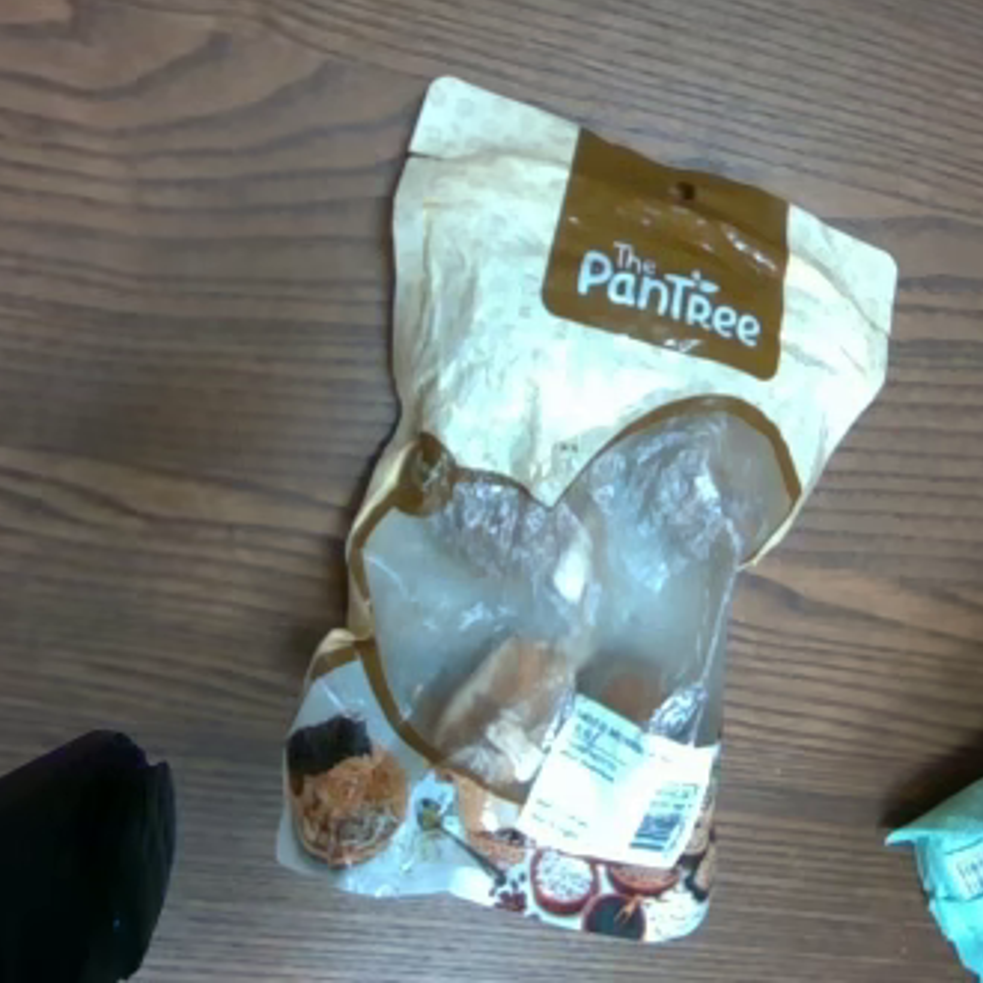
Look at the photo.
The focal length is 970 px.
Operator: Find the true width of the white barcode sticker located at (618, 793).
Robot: 44 mm
